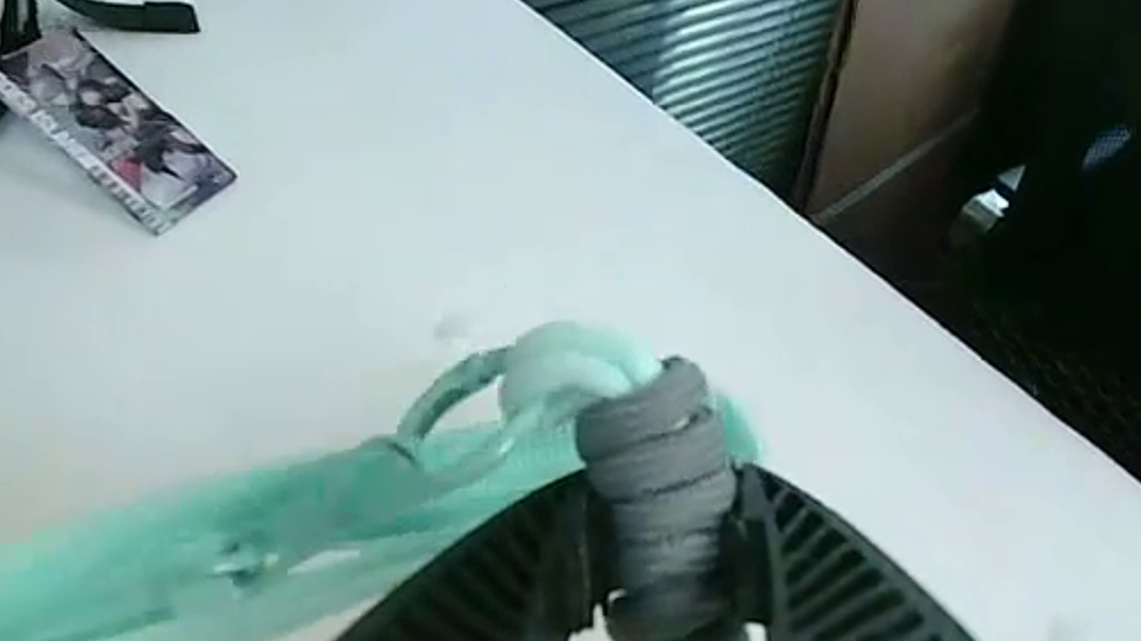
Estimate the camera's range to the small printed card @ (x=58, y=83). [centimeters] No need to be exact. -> 46
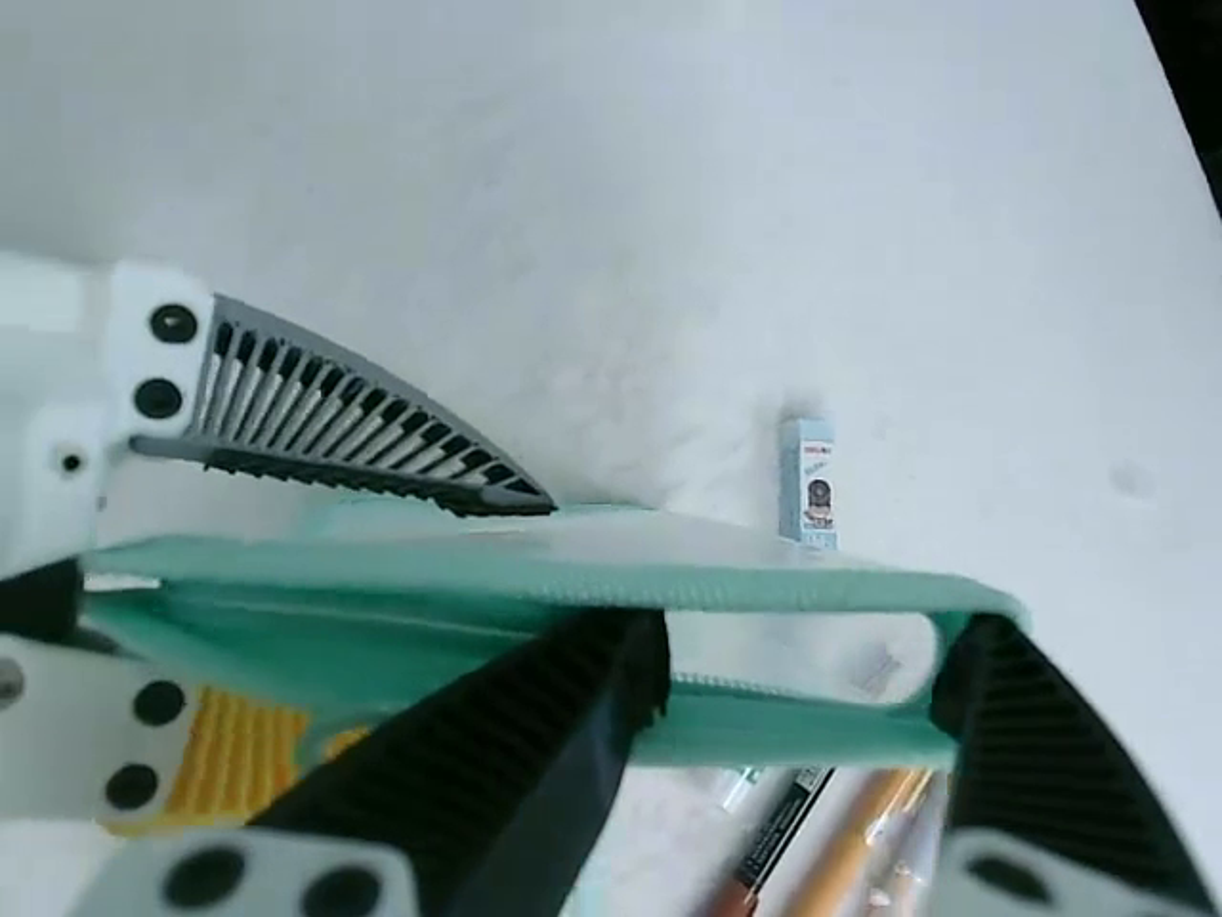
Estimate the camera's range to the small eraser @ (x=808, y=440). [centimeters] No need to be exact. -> 30
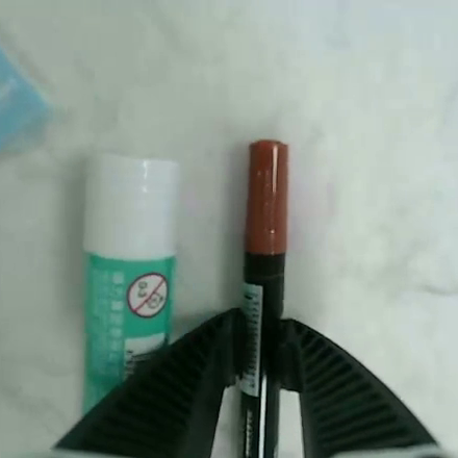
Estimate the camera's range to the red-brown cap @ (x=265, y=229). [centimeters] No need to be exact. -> 12
